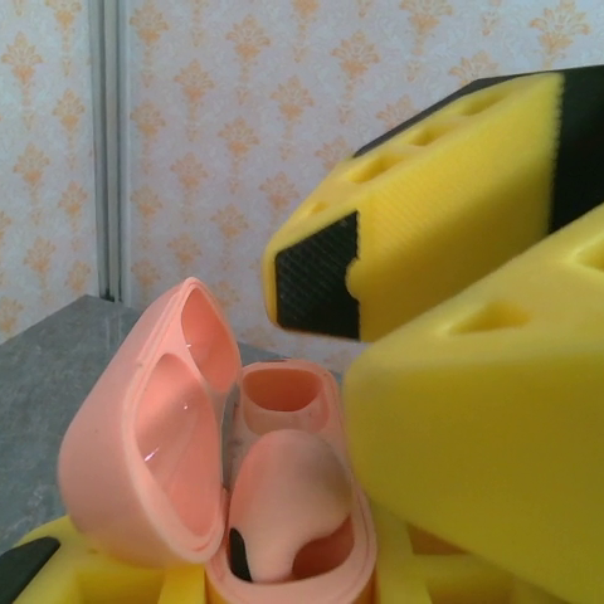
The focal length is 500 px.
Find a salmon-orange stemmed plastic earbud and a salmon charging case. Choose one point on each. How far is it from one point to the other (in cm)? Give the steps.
Salmon-orange stemmed plastic earbud: pixel (292, 493), depth: about 6.9 cm
Salmon charging case: pixel (171, 525), depth: about 5.4 cm
Gap in the image plane: about 1.4 cm
Depth gap = 6.9 - 5.4 = 1.5 cm
Straight-line distance = sqrt(gap in the image plane^2 + depth gap^2) = sqrt(1.4^2 + 1.5^2) = 2.1 cm
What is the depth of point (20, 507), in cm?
44.7
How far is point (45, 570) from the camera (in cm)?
6.1
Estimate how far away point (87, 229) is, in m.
0.765
